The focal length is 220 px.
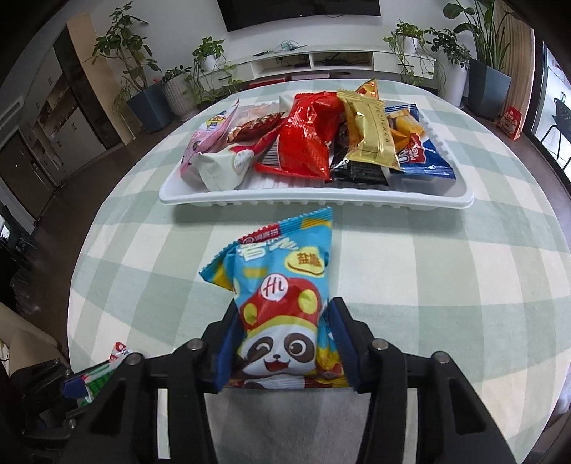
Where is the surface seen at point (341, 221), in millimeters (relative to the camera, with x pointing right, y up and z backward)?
(43, 20, -162)

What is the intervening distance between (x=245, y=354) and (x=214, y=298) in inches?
2.88

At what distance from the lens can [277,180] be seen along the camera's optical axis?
0.198 metres

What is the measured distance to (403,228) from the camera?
0.487 feet

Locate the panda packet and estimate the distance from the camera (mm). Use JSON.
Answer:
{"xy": [281, 306], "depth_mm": 89}

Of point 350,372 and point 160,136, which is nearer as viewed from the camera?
point 350,372

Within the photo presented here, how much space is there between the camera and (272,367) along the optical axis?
0.264ft

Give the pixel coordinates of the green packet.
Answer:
(97, 380)

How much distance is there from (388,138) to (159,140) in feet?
7.560

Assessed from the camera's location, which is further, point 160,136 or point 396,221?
point 160,136

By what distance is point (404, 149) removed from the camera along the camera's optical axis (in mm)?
162

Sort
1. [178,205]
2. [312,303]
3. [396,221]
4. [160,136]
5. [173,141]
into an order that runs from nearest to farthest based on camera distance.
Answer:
[312,303] → [396,221] → [178,205] → [173,141] → [160,136]

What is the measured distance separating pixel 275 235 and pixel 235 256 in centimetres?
2.3

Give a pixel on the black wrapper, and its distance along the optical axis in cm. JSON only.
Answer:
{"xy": [357, 169], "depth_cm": 16.6}

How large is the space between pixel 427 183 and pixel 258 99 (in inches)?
13.62

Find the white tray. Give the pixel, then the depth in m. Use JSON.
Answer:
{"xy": [314, 194], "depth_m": 0.142}

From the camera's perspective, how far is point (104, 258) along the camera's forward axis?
20.2 centimetres

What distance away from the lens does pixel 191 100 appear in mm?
1652

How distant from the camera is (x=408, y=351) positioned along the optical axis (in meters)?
0.104

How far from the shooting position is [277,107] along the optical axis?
258 mm

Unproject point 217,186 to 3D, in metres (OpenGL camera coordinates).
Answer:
(-0.061, 0.054, -0.182)
